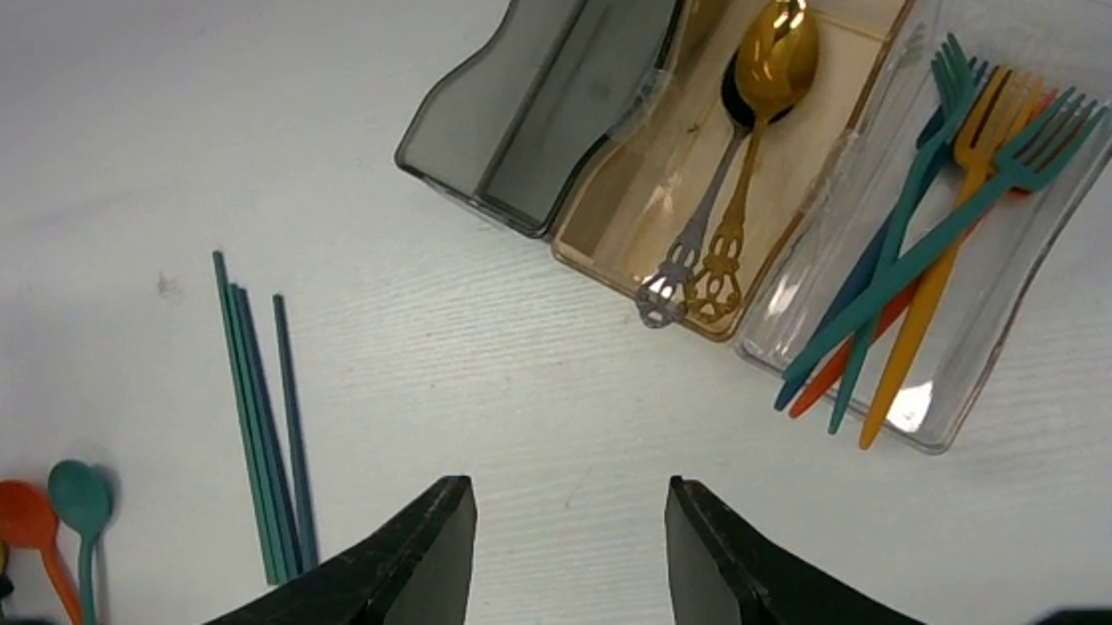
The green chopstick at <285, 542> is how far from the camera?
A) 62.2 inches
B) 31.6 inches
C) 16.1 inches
C)
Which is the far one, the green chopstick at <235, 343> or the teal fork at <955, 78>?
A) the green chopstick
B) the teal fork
A)
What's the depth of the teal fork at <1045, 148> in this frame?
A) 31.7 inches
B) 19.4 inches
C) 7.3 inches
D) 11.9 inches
D)
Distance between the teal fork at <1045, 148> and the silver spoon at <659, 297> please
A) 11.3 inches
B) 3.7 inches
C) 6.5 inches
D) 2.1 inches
C)
